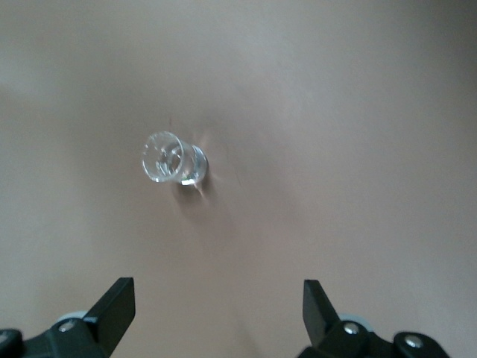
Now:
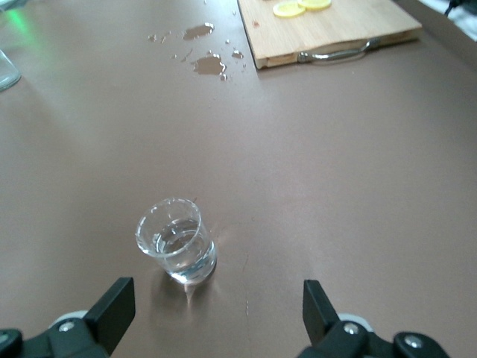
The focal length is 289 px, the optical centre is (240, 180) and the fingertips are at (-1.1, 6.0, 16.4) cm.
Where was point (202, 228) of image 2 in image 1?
[186, 146]
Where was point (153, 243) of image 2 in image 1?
[158, 169]
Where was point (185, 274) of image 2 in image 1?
[191, 178]
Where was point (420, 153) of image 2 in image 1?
out of view
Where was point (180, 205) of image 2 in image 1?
[161, 138]
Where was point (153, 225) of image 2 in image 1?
[151, 157]
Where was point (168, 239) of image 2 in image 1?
[167, 160]
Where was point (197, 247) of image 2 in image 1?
[188, 156]
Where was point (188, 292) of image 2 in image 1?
[197, 187]
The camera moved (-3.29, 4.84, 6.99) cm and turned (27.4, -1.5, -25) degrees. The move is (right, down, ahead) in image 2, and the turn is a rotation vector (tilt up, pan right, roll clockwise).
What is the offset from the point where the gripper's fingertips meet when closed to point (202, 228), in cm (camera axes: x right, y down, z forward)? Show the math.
In image 1: (186, 146)
Lens distortion: small
Corrected for the turn = (186, 146) rotated by (-27.4, 1.5, 25) degrees = (181, 265)
Shift in y = 265 − 228 = 37 px
Pixels from centre = 265 − 180 = 85 px
Depth = (focal length × move down − pixels from centre × move ahead) ÷ shift = (289 × 4.84 − 85 × 6.99) ÷ 37 = (1398.76 − 594.15) ÷ 37 = 804.61 ÷ 37 = 21.7 cm
Right of the camera = (x − centre x) × depth ÷ focal length = (202 − 240) × 21.7 ÷ 289 = -2.9 cm
Down from the camera = (y − centre y) × depth ÷ focal length = (228 − 180) × 21.7 ÷ 289 = 3.6 cm
Offset = (right, down, depth) − fingertips = (-2.9, 3.6, 21.7) − (-1.1, 6.0, 16.4) = (-1.8, -2.4, 5.3) cm
Between the fingers? no
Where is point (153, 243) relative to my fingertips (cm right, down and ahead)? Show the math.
In image 1: (158, 169)
Lens distortion: small
Corrected for the turn = (158, 169) rotated by (-27.4, 1.5, 25) degrees = (142, 274)
Shift in y = 274 − 243 = 31 px
Pixels from centre = 274 − 180 = 94 px
Depth = (focal length × move down − pixels from centre × move ahead) ÷ shift = (289 × 4.84 − 94 × 6.99) ÷ 31 = (1398.76 − 657.06) ÷ 31 = 741.7 ÷ 31 = 23.9 cm
Right of the camera = (x − centre x) × depth ÷ focal length = (153 − 240) × 23.9 ÷ 289 = -7.2 cm
Down from the camera = (y − centre y) × depth ÷ focal length = (243 − 180) × 23.9 ÷ 289 = 5.2 cm
Offset = (right, down, depth) − fingertips = (-7.2, 5.2, 23.9) − (-1.1, 6.0, 16.4) = (-6.1, -0.8, 7.5) cm
Between the fingers? no
